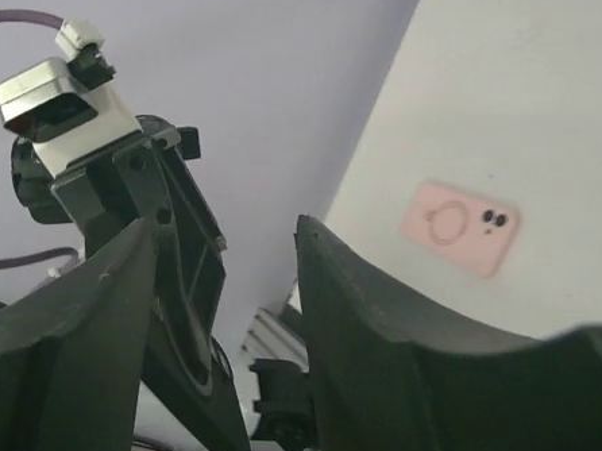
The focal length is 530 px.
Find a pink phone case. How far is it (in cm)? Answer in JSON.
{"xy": [466, 228], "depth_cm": 60.9}
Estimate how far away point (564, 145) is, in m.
0.548
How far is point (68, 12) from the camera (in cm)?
77.8
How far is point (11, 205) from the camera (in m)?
0.771
